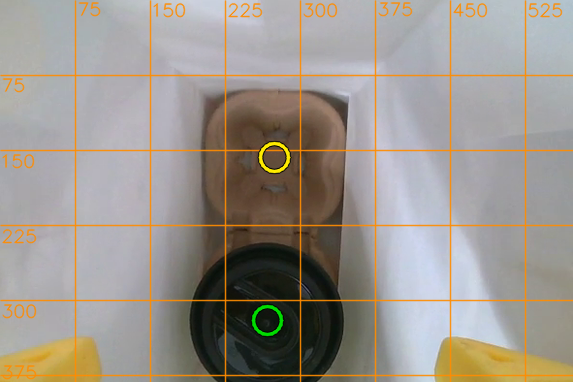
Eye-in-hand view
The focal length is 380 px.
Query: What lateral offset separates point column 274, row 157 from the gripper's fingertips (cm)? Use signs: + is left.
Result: -0.6
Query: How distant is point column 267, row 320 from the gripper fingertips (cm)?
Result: 12.8
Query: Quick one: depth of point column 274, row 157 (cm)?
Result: 32.2
